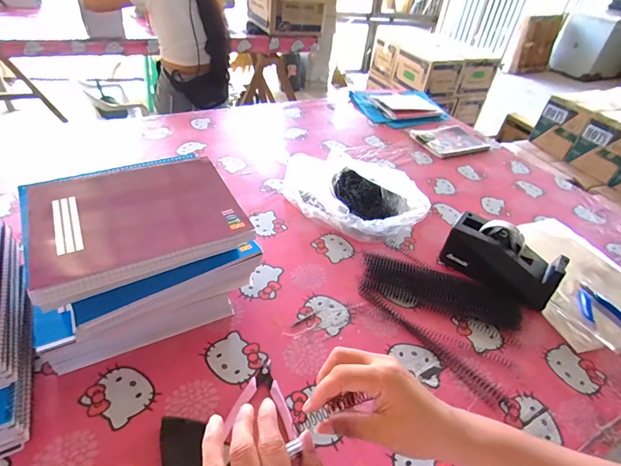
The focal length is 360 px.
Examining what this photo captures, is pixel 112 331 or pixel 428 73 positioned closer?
pixel 112 331

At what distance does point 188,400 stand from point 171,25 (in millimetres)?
1481

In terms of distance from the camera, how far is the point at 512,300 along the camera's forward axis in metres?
0.64

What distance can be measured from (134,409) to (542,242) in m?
0.88

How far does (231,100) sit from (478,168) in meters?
1.79

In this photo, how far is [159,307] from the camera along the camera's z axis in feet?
1.72

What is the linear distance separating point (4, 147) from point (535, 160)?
2444mm

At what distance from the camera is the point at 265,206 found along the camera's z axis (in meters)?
0.82

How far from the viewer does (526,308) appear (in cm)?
65.1

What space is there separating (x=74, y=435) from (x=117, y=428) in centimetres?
4.7

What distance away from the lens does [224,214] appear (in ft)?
1.62

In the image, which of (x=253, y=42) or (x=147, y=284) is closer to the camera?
(x=147, y=284)

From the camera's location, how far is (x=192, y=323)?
0.56 metres

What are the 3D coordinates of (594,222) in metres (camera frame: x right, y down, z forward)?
(0.715, -0.028, 0.896)

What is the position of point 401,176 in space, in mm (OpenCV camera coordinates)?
(222, -139, 866)

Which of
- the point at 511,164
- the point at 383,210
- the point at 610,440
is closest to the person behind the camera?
the point at 610,440

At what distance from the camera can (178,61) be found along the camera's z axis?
59.74 inches

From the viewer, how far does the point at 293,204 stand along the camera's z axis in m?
0.81

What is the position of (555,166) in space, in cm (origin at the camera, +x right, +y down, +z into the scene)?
(138.0, -37.5, 200.5)

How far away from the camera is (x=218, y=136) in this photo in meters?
1.05

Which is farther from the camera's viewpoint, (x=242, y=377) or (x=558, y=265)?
(x=558, y=265)

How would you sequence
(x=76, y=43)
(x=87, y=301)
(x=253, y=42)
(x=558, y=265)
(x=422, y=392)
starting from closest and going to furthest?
(x=422, y=392) < (x=87, y=301) < (x=558, y=265) < (x=76, y=43) < (x=253, y=42)

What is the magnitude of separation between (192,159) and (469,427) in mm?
522
